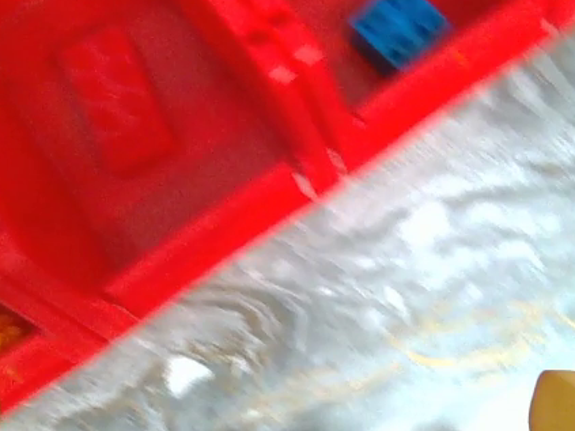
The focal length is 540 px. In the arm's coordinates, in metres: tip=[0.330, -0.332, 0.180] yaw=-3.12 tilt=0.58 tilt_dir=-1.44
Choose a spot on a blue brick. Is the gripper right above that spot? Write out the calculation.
Blue brick: at (398, 26)
Going straight down, the gripper lands at: (284, 320)
Gap right in the picture ~ 0.053 m
Gap up in the picture ~ 0.129 m
Picture right, in the arm's axes = (cos(yaw), sin(yaw)) = (cos(-3.12), sin(-3.12)) = (-1.000, -0.022)
Picture up, in the arm's axes = (-sin(yaw), cos(yaw)) = (0.022, -1.000)
Move = gap right * picture right + gap up * picture up = 0.053 * (-1.000, -0.022) + 0.129 * (0.022, -1.000) = (-0.050, -0.130) m
New position = tip + move = (0.330, -0.332) + (-0.050, -0.130) = (0.280, -0.462) m
Length of the move = sqrt((-0.050)**2 + (-0.130)**2) = 0.139 m
Lined up (within 0.02 m)? 0.139 >= 0.02, so no
